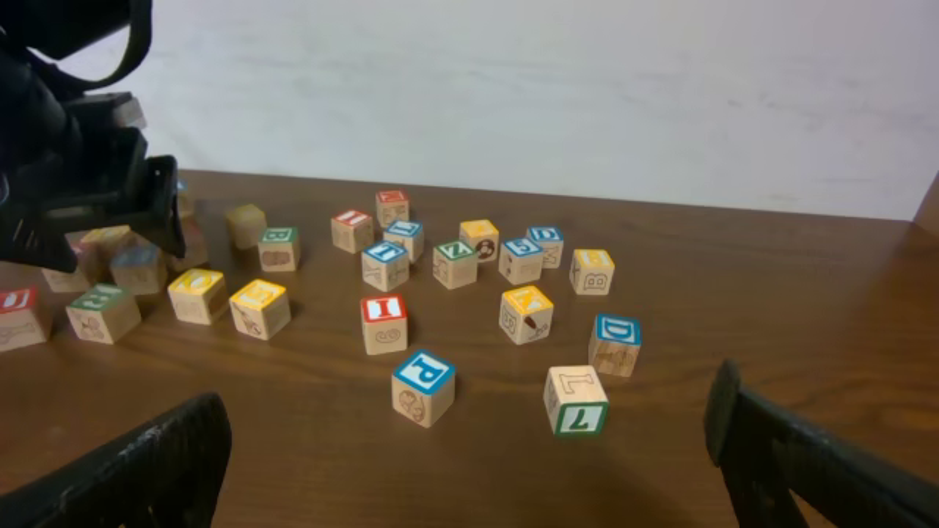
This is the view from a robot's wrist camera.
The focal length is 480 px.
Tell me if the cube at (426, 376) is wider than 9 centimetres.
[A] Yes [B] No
[B]
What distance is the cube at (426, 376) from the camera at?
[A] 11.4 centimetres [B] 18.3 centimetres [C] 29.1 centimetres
[C]
